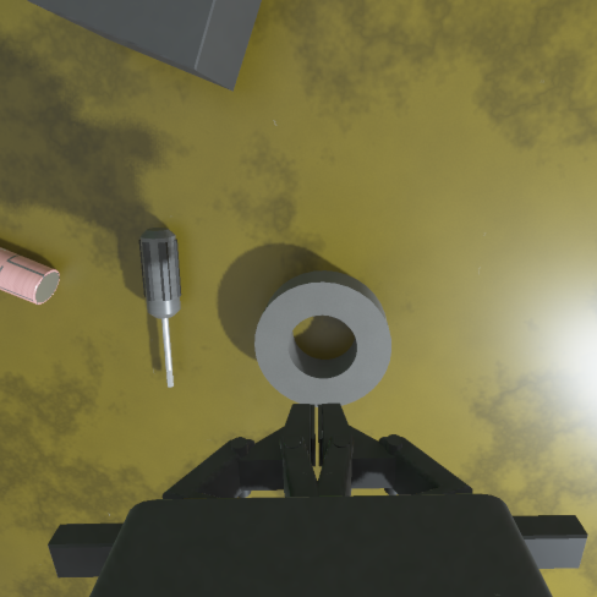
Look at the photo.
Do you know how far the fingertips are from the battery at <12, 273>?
about 15.9 centimeters
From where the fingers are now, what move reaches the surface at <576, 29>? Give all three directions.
right by 10.6 centimeters / up by 12.8 centimeters / forward by 7.6 centimeters
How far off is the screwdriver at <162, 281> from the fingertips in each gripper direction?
left by 7.0 centimeters / up by 2.3 centimeters / forward by 6.6 centimeters
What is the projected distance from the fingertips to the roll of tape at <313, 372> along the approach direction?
about 5.9 centimeters
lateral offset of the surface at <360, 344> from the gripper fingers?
right by 2.1 centimeters
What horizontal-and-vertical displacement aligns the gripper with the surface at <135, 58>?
left by 7.8 centimeters / up by 11.9 centimeters
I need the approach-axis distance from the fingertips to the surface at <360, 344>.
about 5.4 centimeters
